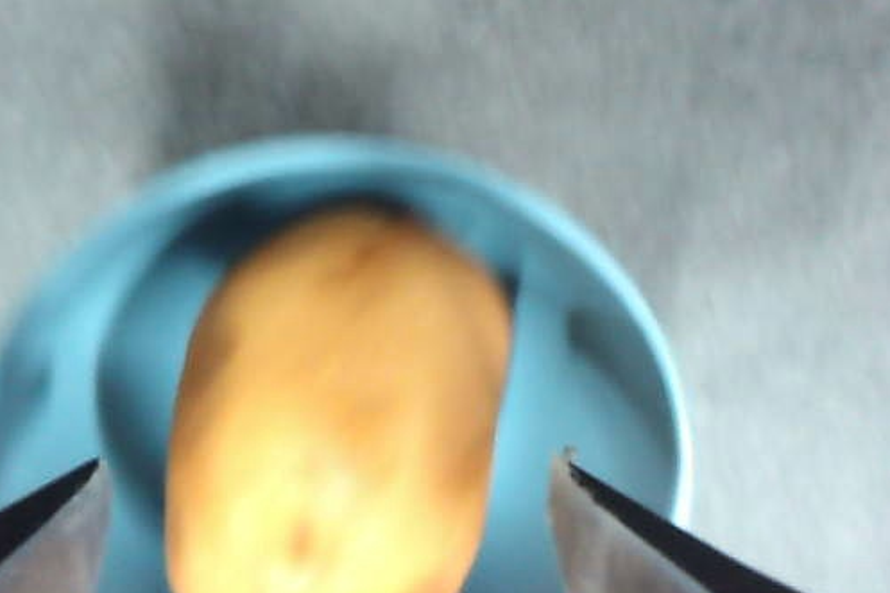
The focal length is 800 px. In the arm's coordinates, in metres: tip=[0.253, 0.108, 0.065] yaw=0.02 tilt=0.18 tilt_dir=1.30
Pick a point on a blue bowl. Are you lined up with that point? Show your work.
Blue bowl: at (613, 343)
Going straight down, the gripper lands at: (341, 479)
Gap right in the image ≈ 0.048 m
Gap up in the image ≈ 0.021 m
Image right, in the arm's axes = (cos(yaw), sin(yaw)) = (cos(0.02), sin(0.02)) = (1.000, 0.020)
Image up, in the arm's axes = (-sin(yaw), cos(yaw)) = (-0.020, 1.000)
Move = gap right · image right + gap up · image up = 0.048 · (1.000, 0.020) + 0.021 · (-0.020, 1.000) = (0.048, 0.022) m
Goal = tip + move = (0.253, 0.108) + (0.048, 0.022) = (0.301, 0.130) m
Length of the move = √(0.048² + 0.022²) = 0.053 m
Lined up (within 0.02 m)? 0.053 ≥ 0.02, so no
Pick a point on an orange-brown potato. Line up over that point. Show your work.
Orange-brown potato: at (339, 441)
Going straight down, the gripper lands at: (341, 479)
Gap right in the image ≈ -0.001 m
Gap up in the image ≈ 0.006 m
Image right, in the arm's axes = (cos(yaw), sin(yaw)) = (cos(0.02), sin(0.02)) = (1.000, 0.020)
Image up, in the arm's axes = (-sin(yaw), cos(yaw)) = (-0.020, 1.000)
Move = gap right · image right + gap up · image up = -0.001 · (1.000, 0.020) + 0.006 · (-0.020, 1.000) = (-0.001, 0.006) m
Goal = tip + move = (0.253, 0.108) + (-0.001, 0.006) = (0.252, 0.114) m
Length of the move = √((-0.001)² + 0.006²) = 0.006 m
Lined up to begin with (within 0.02 m)? 0.006 < 0.02, so yes
